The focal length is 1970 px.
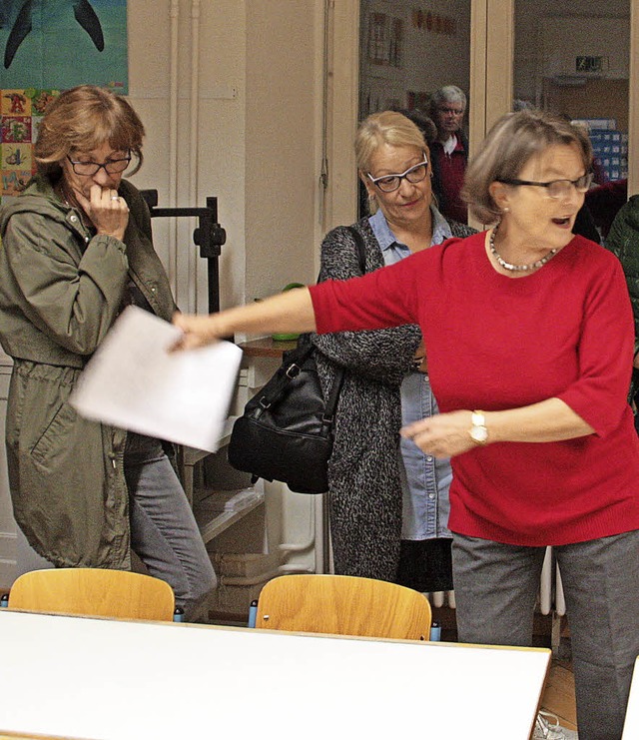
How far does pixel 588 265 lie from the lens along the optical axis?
3.45 m

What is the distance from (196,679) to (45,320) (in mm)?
1596

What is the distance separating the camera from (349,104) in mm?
7028

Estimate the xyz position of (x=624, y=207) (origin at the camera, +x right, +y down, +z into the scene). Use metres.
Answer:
(0.90, -0.48, 5.80)

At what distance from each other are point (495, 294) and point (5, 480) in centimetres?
384

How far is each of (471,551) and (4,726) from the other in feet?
4.02

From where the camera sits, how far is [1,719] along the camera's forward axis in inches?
111

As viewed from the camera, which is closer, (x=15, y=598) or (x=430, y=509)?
(x=15, y=598)

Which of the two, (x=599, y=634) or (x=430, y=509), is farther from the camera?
(x=430, y=509)

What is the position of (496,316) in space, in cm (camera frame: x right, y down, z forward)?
(31, -10, 350)

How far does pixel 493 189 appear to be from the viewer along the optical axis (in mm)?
3564

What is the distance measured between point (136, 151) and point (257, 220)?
179 centimetres

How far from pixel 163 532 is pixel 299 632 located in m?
1.75

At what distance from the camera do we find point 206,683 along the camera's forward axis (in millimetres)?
3029

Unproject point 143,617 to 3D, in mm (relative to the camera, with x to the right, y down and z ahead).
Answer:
(-345, 485, 3860)

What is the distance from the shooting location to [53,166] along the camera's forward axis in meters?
4.69

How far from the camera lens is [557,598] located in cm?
640

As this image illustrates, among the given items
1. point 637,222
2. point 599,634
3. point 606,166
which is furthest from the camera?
point 606,166

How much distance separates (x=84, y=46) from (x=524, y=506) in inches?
135

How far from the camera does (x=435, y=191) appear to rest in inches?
274

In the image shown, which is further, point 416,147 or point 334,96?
point 334,96

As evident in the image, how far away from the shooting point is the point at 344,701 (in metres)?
2.90

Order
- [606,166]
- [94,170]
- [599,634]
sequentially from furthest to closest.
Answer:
[606,166] > [94,170] > [599,634]
